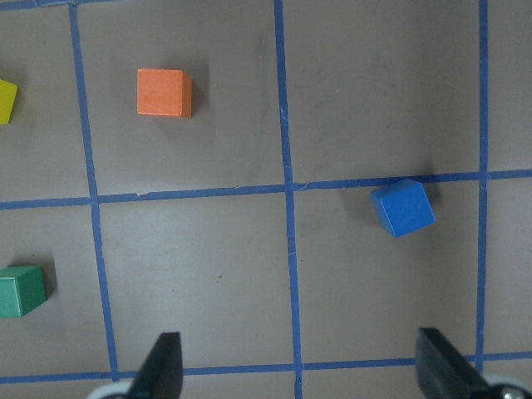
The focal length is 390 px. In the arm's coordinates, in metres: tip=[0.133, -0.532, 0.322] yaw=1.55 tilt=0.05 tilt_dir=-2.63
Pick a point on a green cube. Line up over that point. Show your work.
Green cube: at (22, 294)
Where the gripper would land: (284, 226)
Error right in the picture ≈ -0.314 m
Error up in the picture ≈ -0.070 m
Picture right, in the arm's axes = (cos(yaw), sin(yaw)) = (cos(1.55), sin(1.55)) = (0.021, 1.000)
Picture up, in the arm's axes = (-sin(yaw), cos(yaw)) = (-1.000, 0.021)
Move = error right × picture right + error up × picture up = -0.314 × (0.021, 1.000) + (-0.070) × (-1.000, 0.021) = (0.063, -0.315) m
Target = tip + move = (0.133, -0.532) + (0.063, -0.315) = (0.196, -0.847) m
Length of the move = √(0.063² + (-0.315)²) = 0.321 m
Lined up to begin with (within 0.02 m)? 0.321 ≥ 0.02, so no
